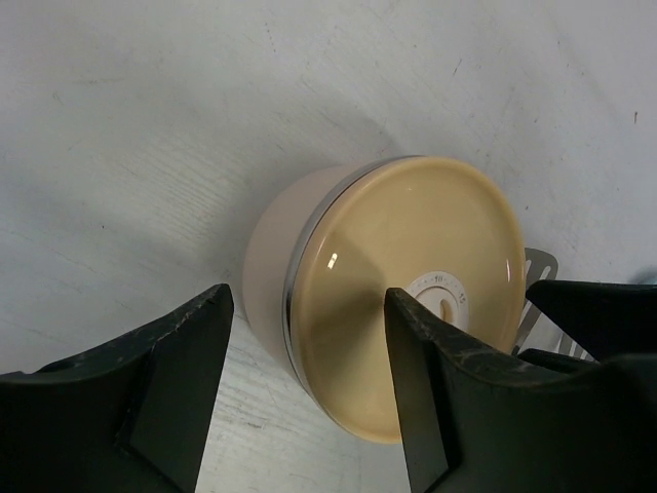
Query: How far left or right should I steer the arm to line up with the lid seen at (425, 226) in meters? Round it. Tell me briefly.
Result: Best guess: 0.05 m right.
Query: How far is the lid from where the picture was taken in meters? Round it. Answer in a sentence.
Result: The depth is 0.16 m.
